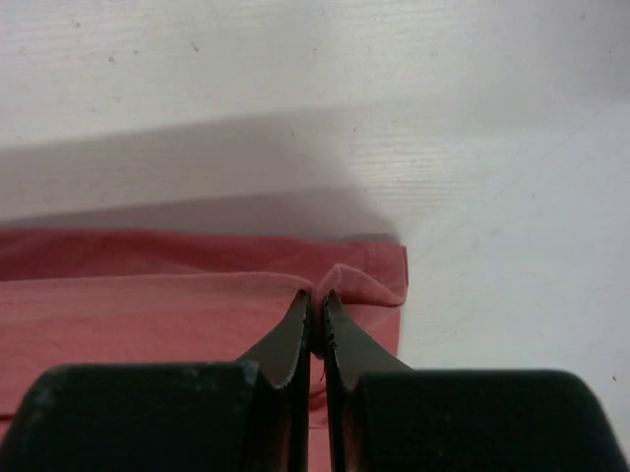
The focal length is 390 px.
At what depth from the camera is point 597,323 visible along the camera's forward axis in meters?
0.297

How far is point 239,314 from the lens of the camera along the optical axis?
227mm

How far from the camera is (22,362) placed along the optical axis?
0.256 m

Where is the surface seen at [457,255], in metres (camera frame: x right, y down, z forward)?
(0.091, 0.009, 0.262)

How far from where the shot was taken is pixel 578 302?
0.939 ft

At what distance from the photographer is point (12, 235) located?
23.5 centimetres

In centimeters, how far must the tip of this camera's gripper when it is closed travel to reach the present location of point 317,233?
10.2

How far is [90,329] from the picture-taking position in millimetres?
240

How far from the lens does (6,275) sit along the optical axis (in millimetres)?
244

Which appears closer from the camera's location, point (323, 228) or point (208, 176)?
point (208, 176)

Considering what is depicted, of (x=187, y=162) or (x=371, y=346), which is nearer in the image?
(x=371, y=346)

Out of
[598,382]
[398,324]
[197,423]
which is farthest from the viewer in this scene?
[598,382]

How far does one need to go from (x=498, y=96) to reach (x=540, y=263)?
0.122 m

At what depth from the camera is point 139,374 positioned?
0.111 ft

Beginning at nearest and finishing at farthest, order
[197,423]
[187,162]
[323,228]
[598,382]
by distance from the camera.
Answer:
[197,423]
[187,162]
[323,228]
[598,382]

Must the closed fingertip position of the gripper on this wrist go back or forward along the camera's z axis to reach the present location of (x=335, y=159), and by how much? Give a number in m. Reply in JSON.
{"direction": "forward", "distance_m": 0.076}

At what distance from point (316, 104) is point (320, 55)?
0.080 feet

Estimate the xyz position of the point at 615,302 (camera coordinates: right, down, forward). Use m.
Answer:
(0.220, 0.045, 0.288)

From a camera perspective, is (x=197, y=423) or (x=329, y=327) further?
(x=329, y=327)

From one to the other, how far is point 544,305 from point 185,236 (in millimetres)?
260

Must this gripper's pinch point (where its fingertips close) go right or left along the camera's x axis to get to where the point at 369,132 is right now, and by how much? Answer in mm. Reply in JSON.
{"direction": "right", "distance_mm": 28}

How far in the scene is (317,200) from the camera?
0.779 ft

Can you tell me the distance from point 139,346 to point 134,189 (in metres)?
0.099

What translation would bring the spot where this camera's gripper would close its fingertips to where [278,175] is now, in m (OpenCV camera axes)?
(-0.025, -0.057, 0.079)

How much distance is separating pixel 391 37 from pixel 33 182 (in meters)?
0.216

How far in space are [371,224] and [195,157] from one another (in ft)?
0.372

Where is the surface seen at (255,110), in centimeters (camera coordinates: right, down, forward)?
(-3.7, -7.2, 21.0)
